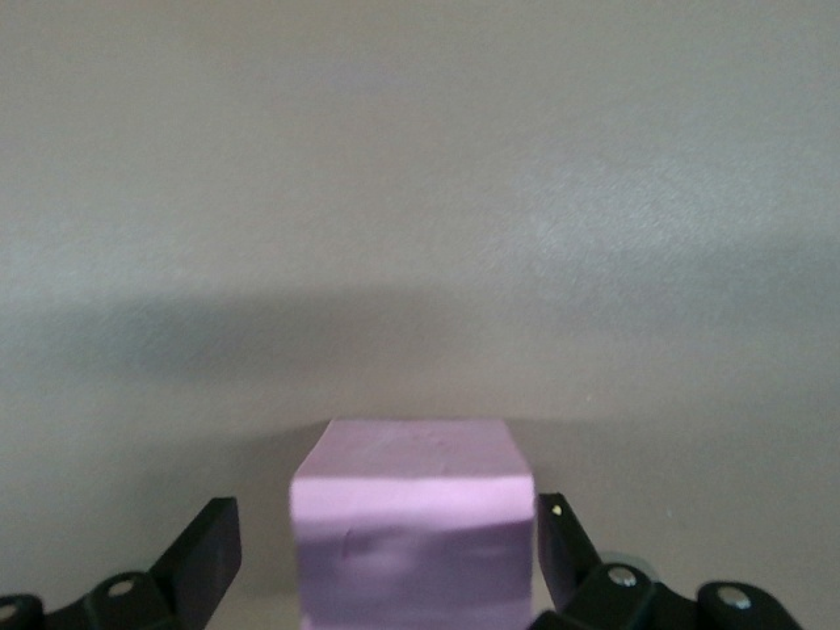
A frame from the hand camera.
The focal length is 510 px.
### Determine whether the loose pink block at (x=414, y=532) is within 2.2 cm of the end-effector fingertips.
nope

